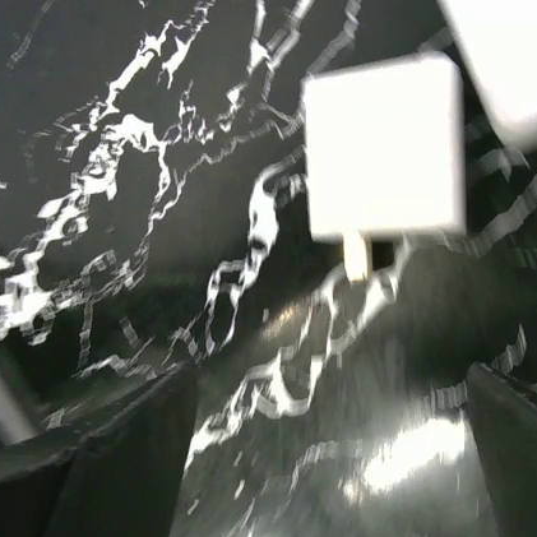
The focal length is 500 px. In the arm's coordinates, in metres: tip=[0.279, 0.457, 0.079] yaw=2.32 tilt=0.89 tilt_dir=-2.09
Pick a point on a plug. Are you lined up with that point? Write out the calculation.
Plug: at (385, 147)
Spot straight below the gripper: (384, 353)
Offset right in the image: about 0.011 m
Offset up in the image: about 0.075 m
Image right, in the arm's axes = (cos(yaw), sin(yaw)) = (cos(2.32), sin(2.32)) = (-0.681, 0.732)
Image up, in the arm's axes = (-sin(yaw), cos(yaw)) = (-0.732, -0.681)
Move = offset right * image right + offset up * image up = 0.011 * (-0.681, 0.732) + 0.075 * (-0.732, -0.681) = (-0.062, -0.043) m
Target = tip + move = (0.279, 0.457) + (-0.062, -0.043) = (0.217, 0.414) m
Length of the move = sqrt((-0.062)^2 + (-0.043)^2) = 0.075 m
Lined up (within 0.02 m)? 0.075 >= 0.02, so no
